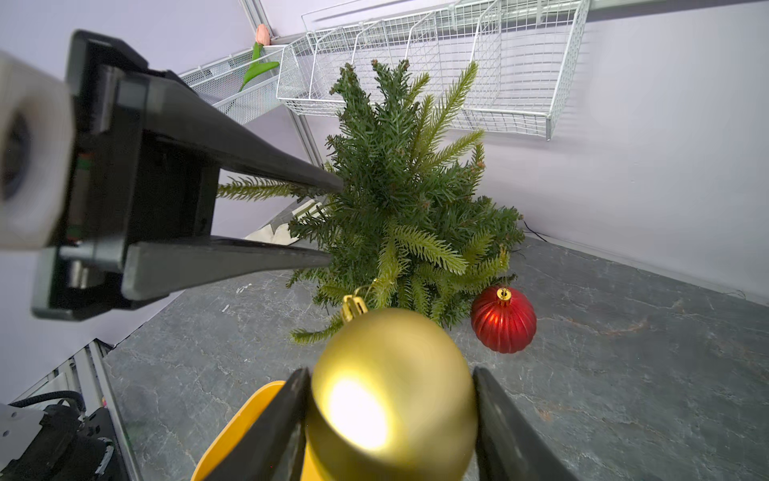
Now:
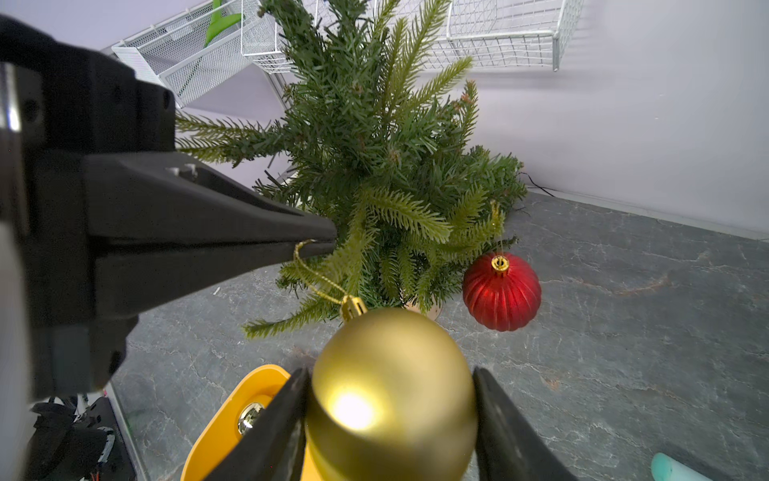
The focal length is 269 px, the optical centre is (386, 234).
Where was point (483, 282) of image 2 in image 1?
[489, 309]
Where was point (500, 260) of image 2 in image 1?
[504, 291]
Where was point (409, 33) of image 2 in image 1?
[435, 107]
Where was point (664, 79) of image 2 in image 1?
[637, 153]
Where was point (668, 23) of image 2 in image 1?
[638, 111]
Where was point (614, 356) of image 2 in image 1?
[600, 390]
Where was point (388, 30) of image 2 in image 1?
[419, 104]
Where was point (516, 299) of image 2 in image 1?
[516, 325]
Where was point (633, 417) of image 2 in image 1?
[618, 448]
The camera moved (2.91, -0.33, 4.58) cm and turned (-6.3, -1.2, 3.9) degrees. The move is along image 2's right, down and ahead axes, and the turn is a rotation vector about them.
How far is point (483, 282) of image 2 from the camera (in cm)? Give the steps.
In image 1: (489, 309)
Lens distortion: small
Corrected for the turn = (489, 309) rotated by (6.3, 1.2, -3.9) degrees = (497, 271)
Disparity in x = 497 - 483 = 14 px
Pixels from centre = 497 - 386 = 111 px
Depth = (focal length * move right - pixels from centre * move ahead) / disparity = (269 * 2.91 - 111 * 4.58) / 14 = (782.79 - 508.38) / 14 = 274.41 / 14 = 19.6 cm
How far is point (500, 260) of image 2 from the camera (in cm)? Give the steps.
In image 1: (504, 291)
Lens distortion: small
Corrected for the turn = (504, 291) rotated by (6.3, 1.2, -3.9) degrees = (511, 253)
Disparity in x = 511 - 500 = 11 px
Pixels from centre = 511 - 386 = 125 px
Depth = (focal length * move right - pixels from centre * move ahead) / disparity = (269 * 2.91 - 125 * 4.58) / 11 = (782.79 - 572.5) / 11 = 210.29 / 11 = 19.1 cm
